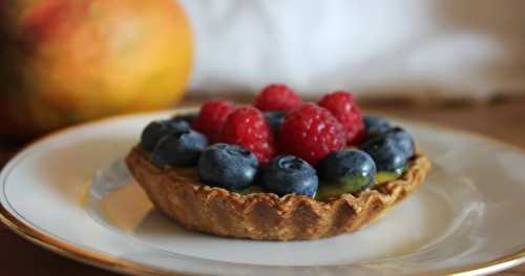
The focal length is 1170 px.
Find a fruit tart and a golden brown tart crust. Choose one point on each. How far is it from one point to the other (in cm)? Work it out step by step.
Fruit tart: pixel (277, 167), depth: about 31.7 cm
Golden brown tart crust: pixel (265, 206), depth: about 31.5 cm
Offset in the image plane: about 1.1 cm
Depth offset = 31.7 - 31.5 = 0.2 cm
Total distance = sqrt(offset in the image plane^2 + depth offset^2) = sqrt(1.1^2 + 0.2^2) = 1.1 cm
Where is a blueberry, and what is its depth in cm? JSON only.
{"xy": [348, 170], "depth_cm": 32.0}
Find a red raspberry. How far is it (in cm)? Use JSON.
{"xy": [311, 133], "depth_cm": 32.8}
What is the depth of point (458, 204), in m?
0.36
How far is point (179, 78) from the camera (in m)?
0.43
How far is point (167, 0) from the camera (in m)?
0.42
